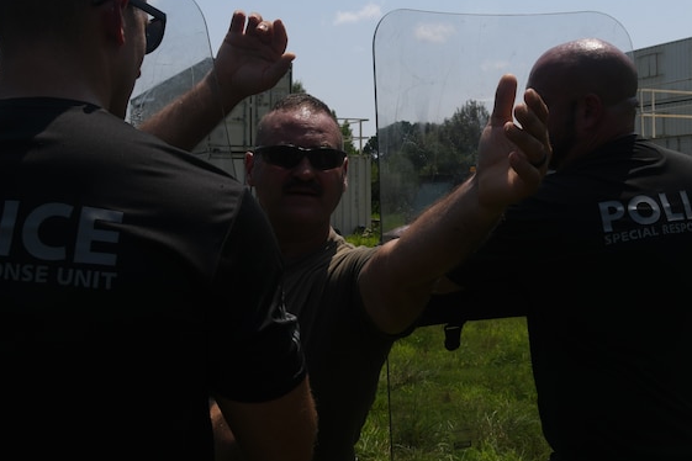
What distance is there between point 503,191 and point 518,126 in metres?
0.11

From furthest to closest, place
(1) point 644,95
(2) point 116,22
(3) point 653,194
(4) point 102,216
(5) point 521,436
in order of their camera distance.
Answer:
(1) point 644,95
(5) point 521,436
(3) point 653,194
(2) point 116,22
(4) point 102,216

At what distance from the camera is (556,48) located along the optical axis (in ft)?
7.50

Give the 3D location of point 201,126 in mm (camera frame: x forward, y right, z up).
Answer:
(2190, -318, 233)

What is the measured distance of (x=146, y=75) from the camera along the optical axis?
2.13 metres

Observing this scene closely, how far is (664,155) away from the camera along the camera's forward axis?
2.25 meters

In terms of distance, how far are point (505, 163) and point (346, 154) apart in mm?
833

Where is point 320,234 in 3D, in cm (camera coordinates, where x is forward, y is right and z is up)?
(228, -6, -1)

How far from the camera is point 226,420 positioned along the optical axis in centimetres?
147

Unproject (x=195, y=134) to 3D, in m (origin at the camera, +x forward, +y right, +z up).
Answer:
(2.19, -0.33, 0.21)

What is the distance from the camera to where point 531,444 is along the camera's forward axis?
5.18 m

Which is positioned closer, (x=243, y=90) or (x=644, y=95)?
(x=243, y=90)

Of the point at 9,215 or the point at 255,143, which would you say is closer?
the point at 9,215

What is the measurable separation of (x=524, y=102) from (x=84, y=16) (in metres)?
0.70

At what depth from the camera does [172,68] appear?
7.03ft

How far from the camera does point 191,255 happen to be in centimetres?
128

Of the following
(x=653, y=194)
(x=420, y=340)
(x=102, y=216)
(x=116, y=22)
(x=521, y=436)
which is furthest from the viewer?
(x=420, y=340)

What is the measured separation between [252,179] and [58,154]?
1084 mm

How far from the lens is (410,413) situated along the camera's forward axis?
3.67m

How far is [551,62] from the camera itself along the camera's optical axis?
2272mm

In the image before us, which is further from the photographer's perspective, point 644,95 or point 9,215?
point 644,95

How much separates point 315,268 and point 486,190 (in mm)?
671

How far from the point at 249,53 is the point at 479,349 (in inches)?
186
